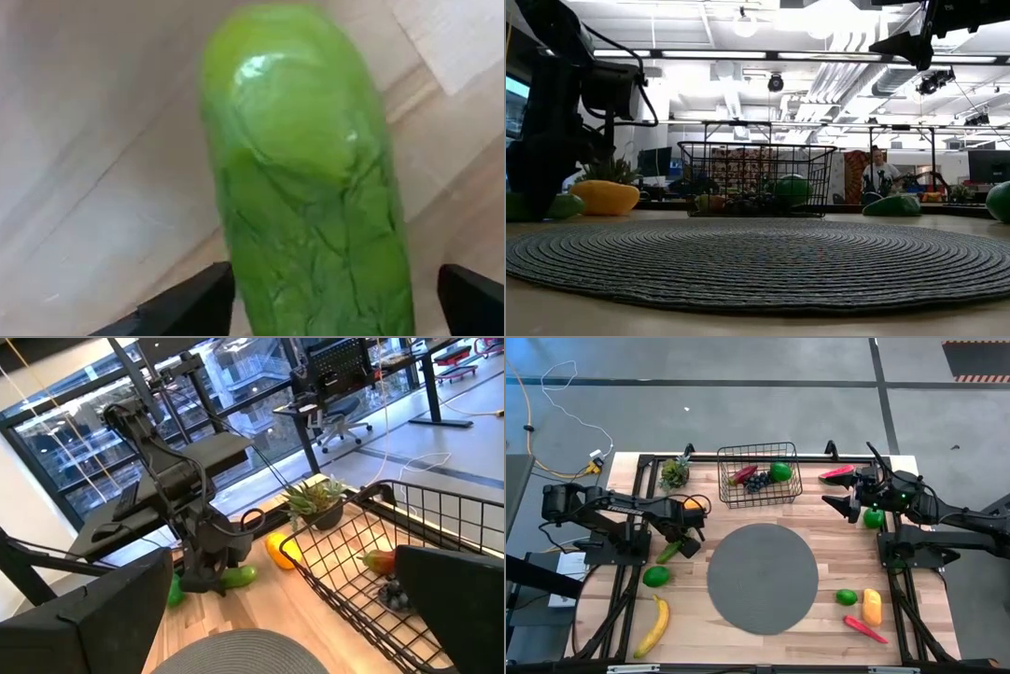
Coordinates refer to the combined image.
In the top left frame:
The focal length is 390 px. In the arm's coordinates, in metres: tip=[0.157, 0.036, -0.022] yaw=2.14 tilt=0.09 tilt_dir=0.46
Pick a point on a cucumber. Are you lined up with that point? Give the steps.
Cucumber: pixel (316, 222)
Spot straight below the gripper: (347, 282)
Offset right in the picture ≈ -0.009 m
Offset up in the picture ≈ 0.027 m
Picture right, in the arm's axes = (cos(yaw), sin(yaw)) = (cos(2.14), sin(2.14)) = (-0.539, 0.842)
Picture up, in the arm's axes = (-sin(yaw), cos(yaw)) = (-0.842, -0.539)
Move = offset right × picture right + offset up × picture up = -0.009 × (-0.539, 0.842) + 0.027 × (-0.842, -0.539) = (-0.018, -0.022) m
Goal = tip + move = (0.157, 0.036) + (-0.018, -0.022) = (0.139, 0.014) m
Length of the move = √((-0.018)² + (-0.022)²) = 0.028 m
Lined up (within 0.02 m)? 0.028 ≥ 0.02, so no
